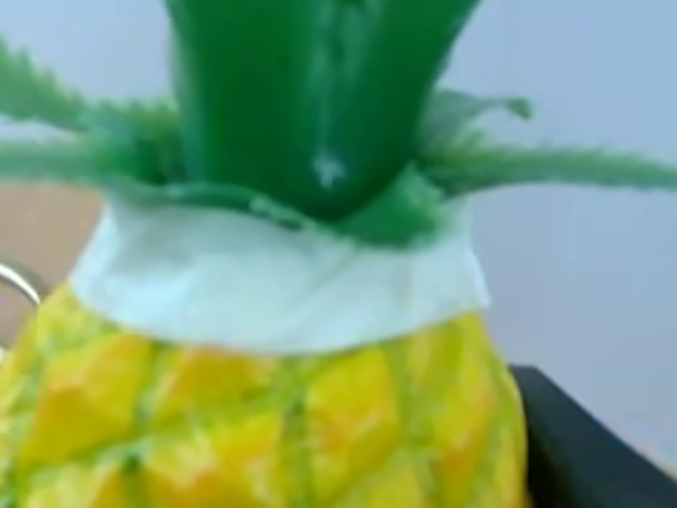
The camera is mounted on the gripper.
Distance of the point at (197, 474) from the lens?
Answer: 3 inches
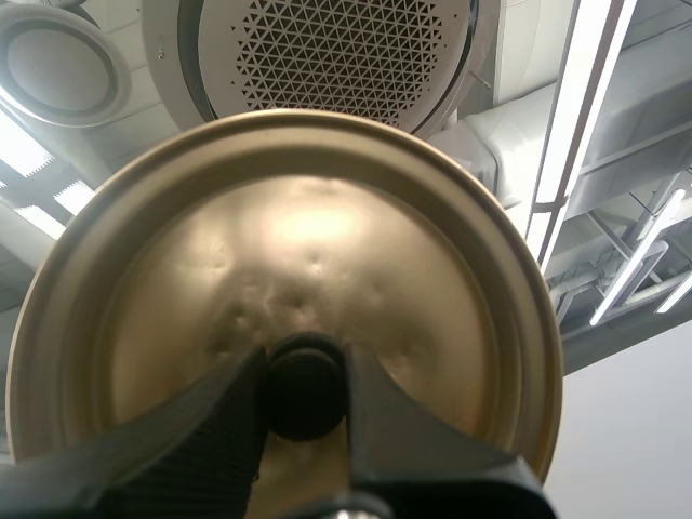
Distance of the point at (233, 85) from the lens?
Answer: 43 inches
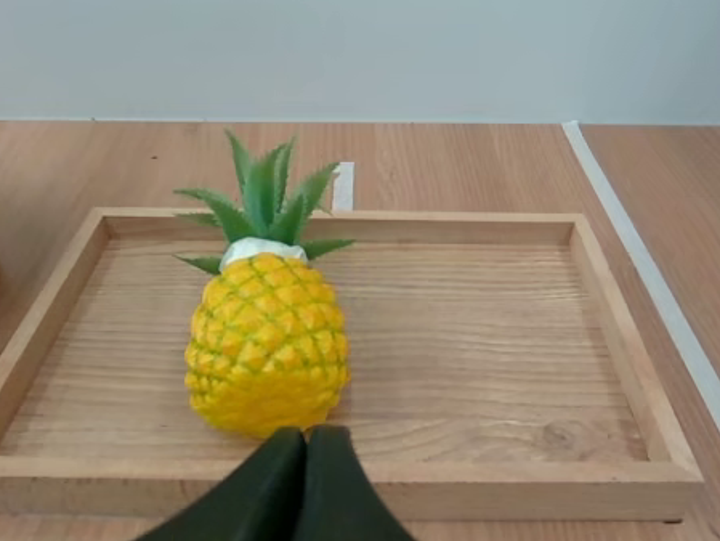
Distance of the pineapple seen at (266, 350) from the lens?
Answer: 8 inches
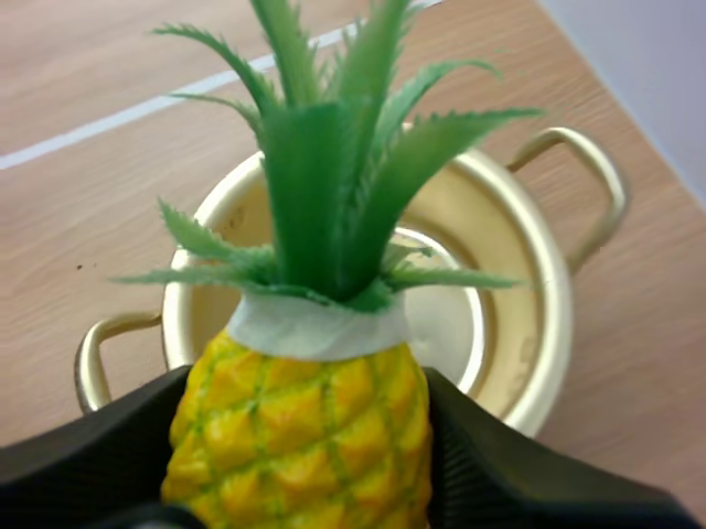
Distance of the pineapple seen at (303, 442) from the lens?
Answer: 3 inches
